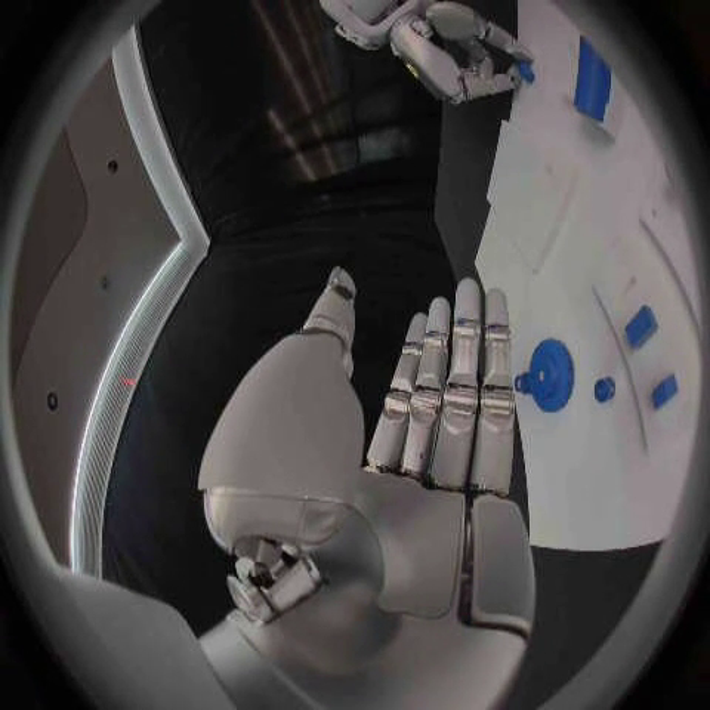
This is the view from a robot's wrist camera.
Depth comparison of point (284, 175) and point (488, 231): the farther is point (284, 175).
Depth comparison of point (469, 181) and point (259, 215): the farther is point (259, 215).
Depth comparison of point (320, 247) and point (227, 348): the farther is point (320, 247).
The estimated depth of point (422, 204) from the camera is 112 centimeters.
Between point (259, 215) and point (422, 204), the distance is 113 centimeters.
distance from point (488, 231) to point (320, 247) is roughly 97 centimeters
